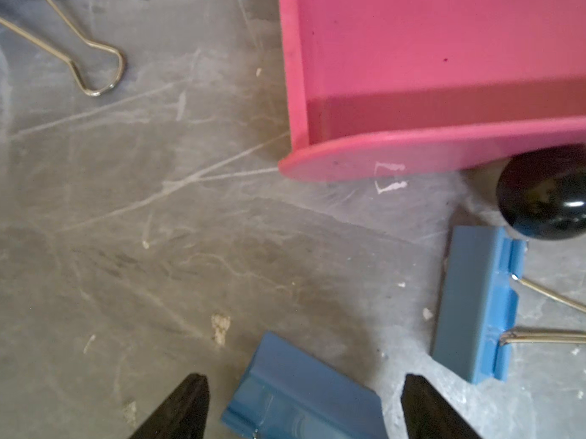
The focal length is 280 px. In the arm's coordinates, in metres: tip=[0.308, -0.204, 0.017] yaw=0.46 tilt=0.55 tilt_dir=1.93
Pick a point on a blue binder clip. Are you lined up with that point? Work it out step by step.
Blue binder clip: at (300, 410)
Spot straight below the gripper: (300, 390)
Offset right in the picture ~ 0.000 m
Offset up in the picture ~ -0.004 m
Picture right, in the arm's axes = (cos(yaw), sin(yaw)) = (cos(0.46), sin(0.46)) = (0.896, 0.444)
Picture up, in the arm's axes = (-sin(yaw), cos(yaw)) = (-0.444, 0.896)
Move = offset right * picture right + offset up * picture up = 0.000 * (0.896, 0.444) + (-0.004) * (-0.444, 0.896) = (0.002, -0.004) m
Goal = tip + move = (0.308, -0.204) + (0.002, -0.004) = (0.310, -0.208) m
Distance to move = sqrt(0.002**2 + (-0.004)**2) = 0.004 m
Lined up (within 0.02 m)? 0.004 < 0.02, so yes
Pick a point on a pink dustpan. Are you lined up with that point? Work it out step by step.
Pink dustpan: at (438, 78)
Spot straight below the gripper: (300, 390)
Offset right in the picture ~ 0.055 m
Offset up in the picture ~ 0.107 m
Picture right, in the arm's axes = (cos(yaw), sin(yaw)) = (cos(0.46), sin(0.46)) = (0.896, 0.444)
Picture up, in the arm's axes = (-sin(yaw), cos(yaw)) = (-0.444, 0.896)
Move = offset right * picture right + offset up * picture up = 0.055 * (0.896, 0.444) + 0.107 * (-0.444, 0.896) = (0.002, 0.120) m
Goal = tip + move = (0.308, -0.204) + (0.002, 0.120) = (0.310, -0.084) m
Distance to move = sqrt(0.002**2 + 0.120**2) = 0.120 m
Lined up (within 0.02 m)? 0.120 >= 0.02, so no
